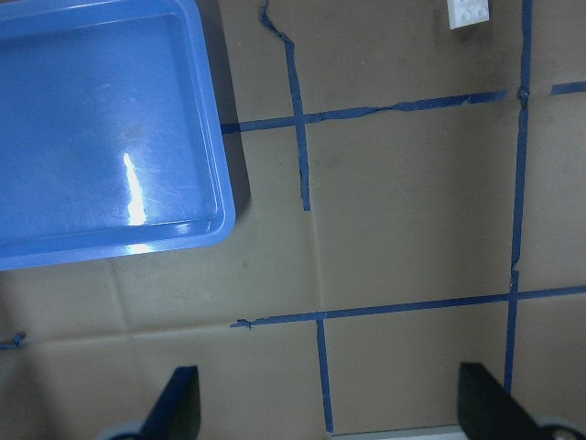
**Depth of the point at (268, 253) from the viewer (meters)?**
0.505

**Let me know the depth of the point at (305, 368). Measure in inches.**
21.9

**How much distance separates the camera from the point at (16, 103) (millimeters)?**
454

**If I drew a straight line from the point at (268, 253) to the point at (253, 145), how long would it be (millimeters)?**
128

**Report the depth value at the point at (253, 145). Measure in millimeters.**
465

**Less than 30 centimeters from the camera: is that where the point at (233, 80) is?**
Nope.

